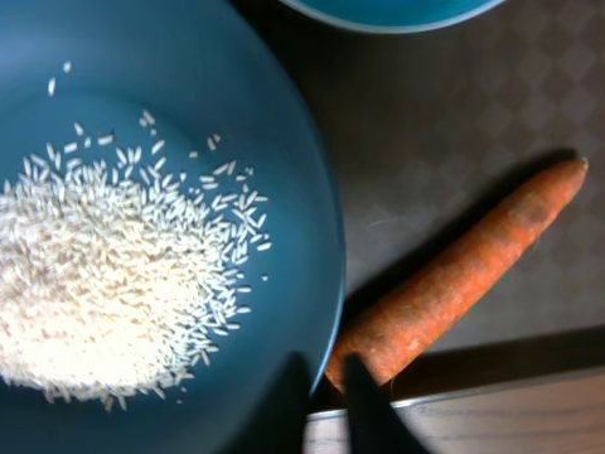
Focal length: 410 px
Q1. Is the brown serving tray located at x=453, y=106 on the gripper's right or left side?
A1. right

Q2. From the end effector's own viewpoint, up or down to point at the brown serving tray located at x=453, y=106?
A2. up

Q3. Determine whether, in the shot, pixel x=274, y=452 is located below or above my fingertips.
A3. below

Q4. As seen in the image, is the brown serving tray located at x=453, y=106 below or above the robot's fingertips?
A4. above

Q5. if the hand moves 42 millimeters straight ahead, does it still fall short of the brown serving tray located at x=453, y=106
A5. yes

